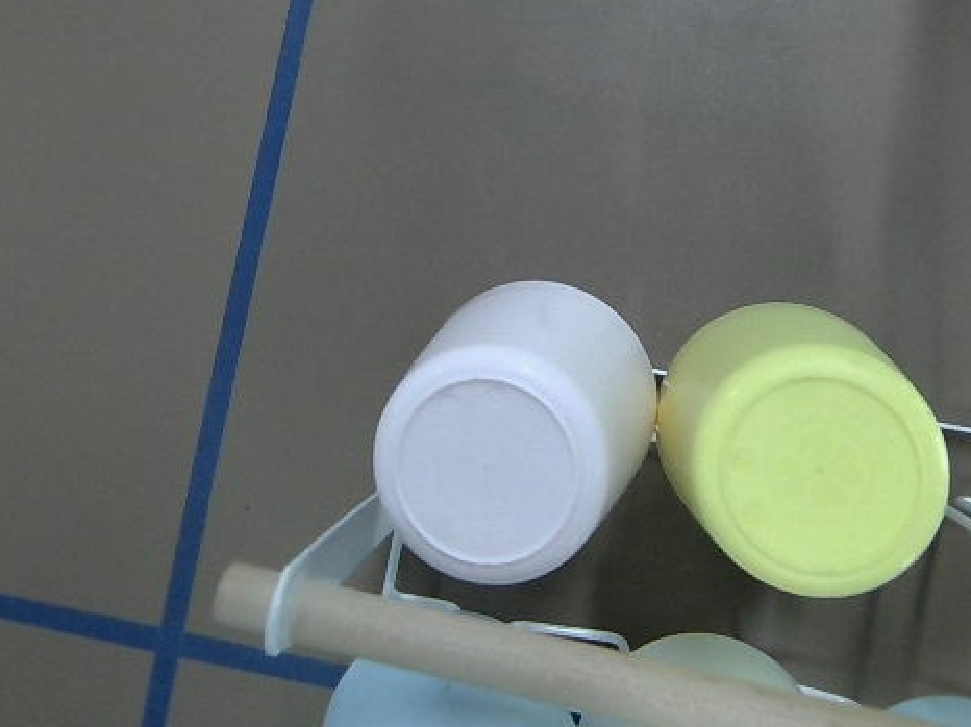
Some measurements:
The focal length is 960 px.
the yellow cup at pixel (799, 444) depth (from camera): 22 centimetres
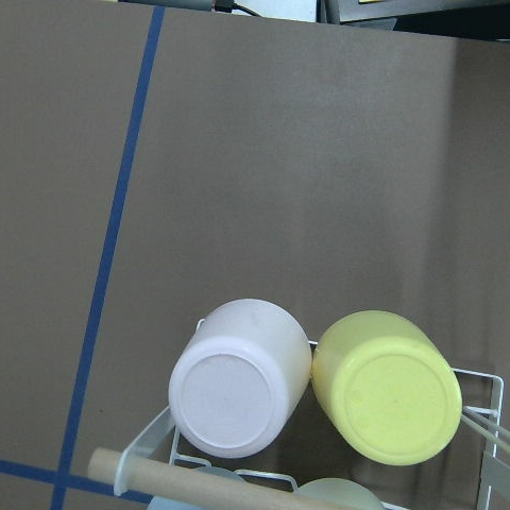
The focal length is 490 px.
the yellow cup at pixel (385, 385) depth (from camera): 22 centimetres
